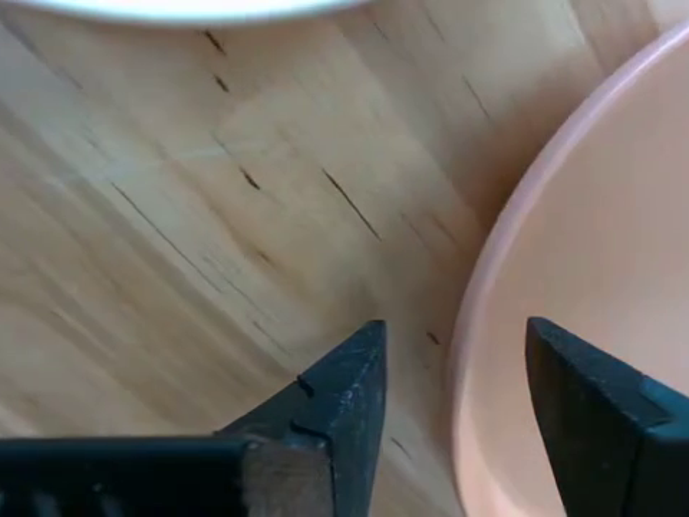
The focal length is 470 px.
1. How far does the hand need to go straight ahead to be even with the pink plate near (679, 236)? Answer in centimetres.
2.9 cm.
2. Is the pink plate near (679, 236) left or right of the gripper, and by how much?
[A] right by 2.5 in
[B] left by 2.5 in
A
